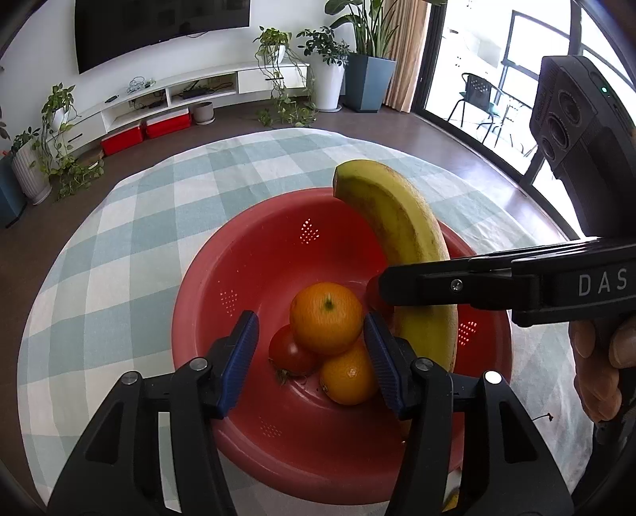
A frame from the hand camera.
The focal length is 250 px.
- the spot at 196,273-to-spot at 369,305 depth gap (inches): 1.9
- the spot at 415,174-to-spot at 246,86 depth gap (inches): 41.4
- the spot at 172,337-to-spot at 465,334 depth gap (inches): 1.4
